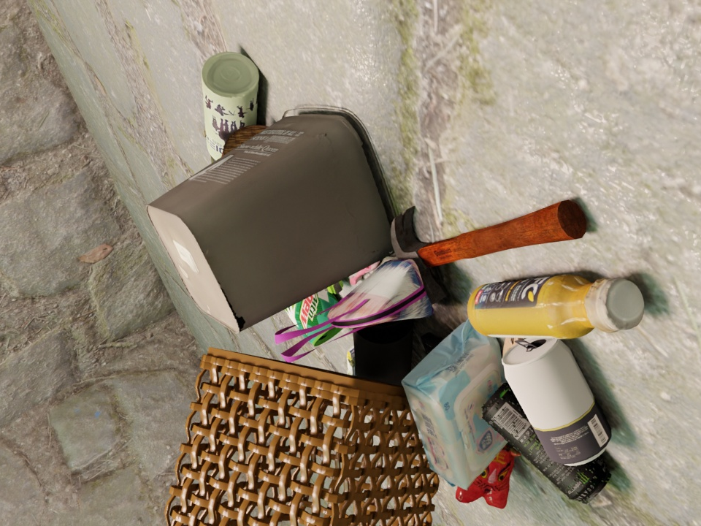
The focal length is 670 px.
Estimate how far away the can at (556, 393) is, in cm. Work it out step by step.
Endpoints: (520, 338), (588, 462)
Actual size ≈ 13.3 cm
Size in the image = sqrt((588 - 520)^2 + (462 - 338)^2) = 141 px
Depth = focal length * actual size / size in the image = 670 * 13.3 / 141 = 63.2 cm
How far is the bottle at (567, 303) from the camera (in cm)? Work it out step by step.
Endpoints: (467, 306), (644, 306)
Actual size ≈ 15.2 cm
Size in the image = 644 - 467 = 177 px
Depth = focal length * actual size / size in the image = 670 * 15.2 / 177 = 57.5 cm
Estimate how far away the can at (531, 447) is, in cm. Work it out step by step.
Endpoints: (489, 399), (600, 491)
Actual size ≈ 14.9 cm
Size in the image = sqrt((600 - 489)^2 + (491 - 399)^2) = 144 px
Depth = focal length * actual size / size in the image = 670 * 14.9 / 144 = 69.3 cm
